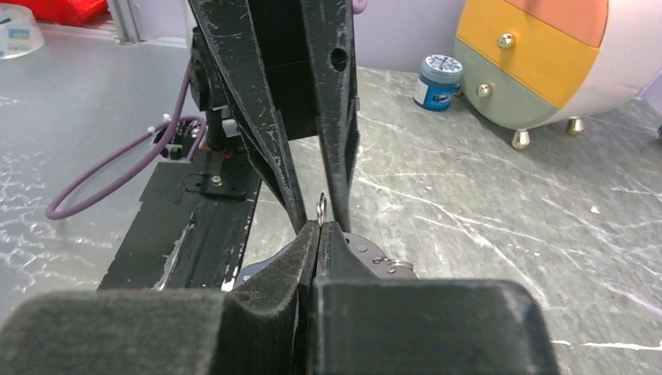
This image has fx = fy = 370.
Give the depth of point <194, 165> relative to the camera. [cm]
From the lens, point <194, 165> is about 44.4 centimetres away.
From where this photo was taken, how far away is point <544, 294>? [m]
From where the picture was taken, point <544, 294> is about 0.375 metres away.
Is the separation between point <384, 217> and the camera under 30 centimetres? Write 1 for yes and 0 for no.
0
